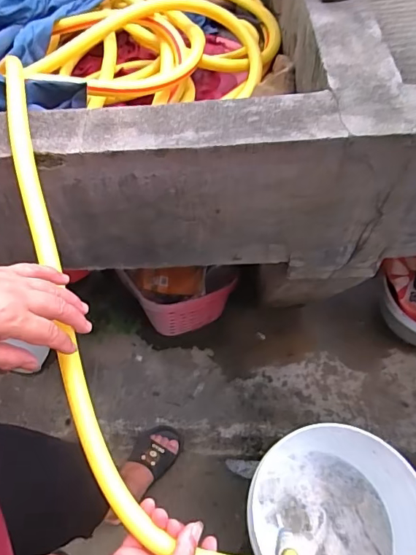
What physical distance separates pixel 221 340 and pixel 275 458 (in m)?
0.35

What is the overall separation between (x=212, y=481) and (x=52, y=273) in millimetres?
881

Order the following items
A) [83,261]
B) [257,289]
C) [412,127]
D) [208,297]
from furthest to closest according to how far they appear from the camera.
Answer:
[257,289], [208,297], [83,261], [412,127]

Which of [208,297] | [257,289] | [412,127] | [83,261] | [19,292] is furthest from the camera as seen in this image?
[257,289]

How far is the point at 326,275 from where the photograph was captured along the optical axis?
0.74m

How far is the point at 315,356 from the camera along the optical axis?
3.997 ft

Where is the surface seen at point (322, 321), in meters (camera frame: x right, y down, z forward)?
(0.307, 0.119, 1.265)

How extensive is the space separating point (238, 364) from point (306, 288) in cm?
41.9

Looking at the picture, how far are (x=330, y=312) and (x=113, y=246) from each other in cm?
80.0

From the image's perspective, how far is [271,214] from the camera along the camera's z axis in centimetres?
59.8

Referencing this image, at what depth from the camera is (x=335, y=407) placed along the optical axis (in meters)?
1.16

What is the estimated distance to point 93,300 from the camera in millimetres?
1296

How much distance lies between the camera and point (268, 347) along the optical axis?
4.036ft

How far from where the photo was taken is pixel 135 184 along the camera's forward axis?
53.1 centimetres

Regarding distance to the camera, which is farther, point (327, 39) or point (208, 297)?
point (208, 297)

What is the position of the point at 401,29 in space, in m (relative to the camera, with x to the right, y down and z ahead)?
(0.287, -0.371, 0.684)

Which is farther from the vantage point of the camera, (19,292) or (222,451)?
(222,451)

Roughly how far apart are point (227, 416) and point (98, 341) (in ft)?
1.32

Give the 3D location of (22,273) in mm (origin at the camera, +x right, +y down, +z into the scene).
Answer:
(-167, -4, 401)

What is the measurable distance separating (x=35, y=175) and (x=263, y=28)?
0.59 m

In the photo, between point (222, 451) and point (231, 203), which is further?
point (222, 451)

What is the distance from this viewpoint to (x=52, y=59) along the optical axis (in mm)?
604

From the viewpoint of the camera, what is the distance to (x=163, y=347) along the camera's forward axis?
1.24 metres
